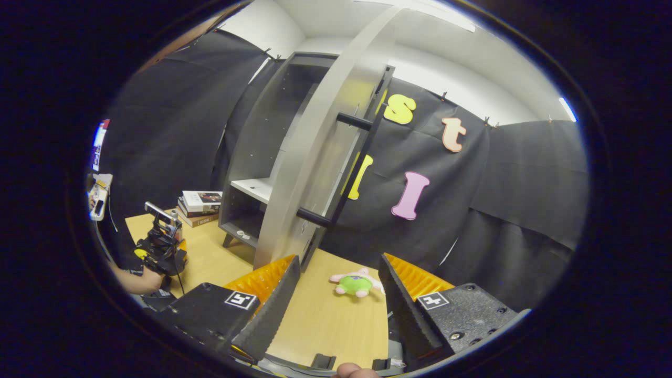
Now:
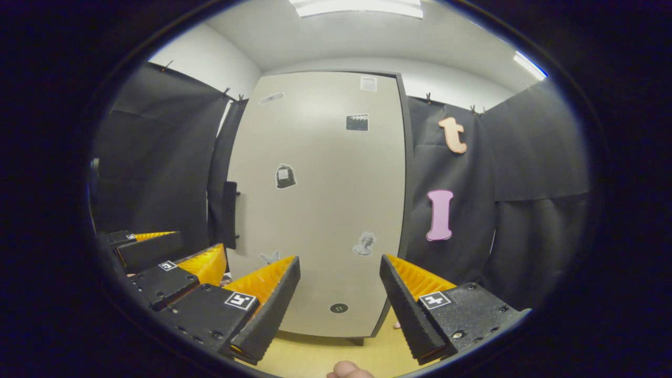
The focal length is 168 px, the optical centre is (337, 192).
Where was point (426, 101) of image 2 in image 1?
[439, 98]
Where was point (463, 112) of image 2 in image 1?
[474, 119]
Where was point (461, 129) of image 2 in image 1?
[463, 131]
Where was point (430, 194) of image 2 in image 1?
[408, 174]
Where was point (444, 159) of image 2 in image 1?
[434, 151]
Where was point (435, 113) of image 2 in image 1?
[444, 110]
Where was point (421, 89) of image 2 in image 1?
[439, 86]
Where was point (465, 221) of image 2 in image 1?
[433, 212]
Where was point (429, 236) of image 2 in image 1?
[394, 210]
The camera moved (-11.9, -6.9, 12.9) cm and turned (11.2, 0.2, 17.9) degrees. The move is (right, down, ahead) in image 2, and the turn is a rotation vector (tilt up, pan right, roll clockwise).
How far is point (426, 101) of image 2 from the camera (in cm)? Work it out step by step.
Same point in image 1: (439, 98)
Lens distortion: too large to triangulate
Estimated depth ≈ 85.3 cm
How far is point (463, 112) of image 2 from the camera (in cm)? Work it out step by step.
Same point in image 1: (474, 119)
Lens distortion: too large to triangulate
Estimated depth ≈ 80.5 cm
